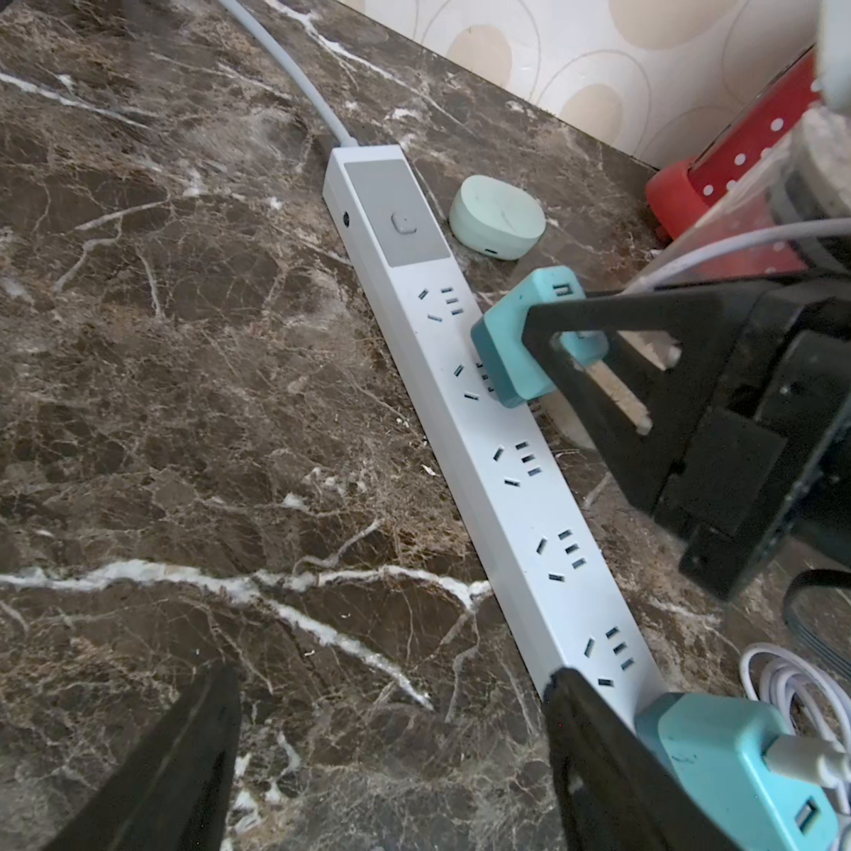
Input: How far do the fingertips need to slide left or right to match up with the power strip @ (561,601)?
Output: 7.4cm right.
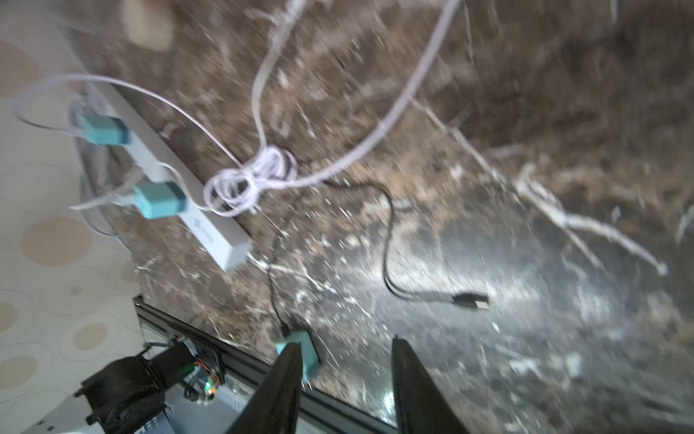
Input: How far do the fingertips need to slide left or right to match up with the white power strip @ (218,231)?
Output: 16.2cm left.
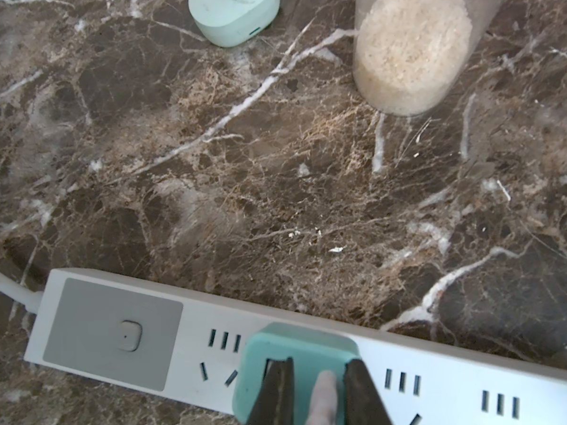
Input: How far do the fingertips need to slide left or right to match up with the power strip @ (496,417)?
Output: 7.7cm right.
